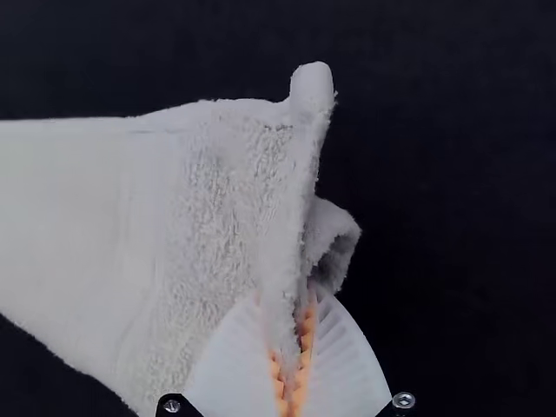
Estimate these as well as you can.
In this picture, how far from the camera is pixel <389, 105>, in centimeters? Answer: The scene depth at pixel <389, 105> is 16 centimeters.
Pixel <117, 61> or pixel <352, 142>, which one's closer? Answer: From the camera's viewpoint, the closer of pixel <352, 142> and pixel <117, 61> is pixel <352, 142>.
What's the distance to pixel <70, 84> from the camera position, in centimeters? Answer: Pixel <70, 84> has a depth from the camera of 24 centimeters.
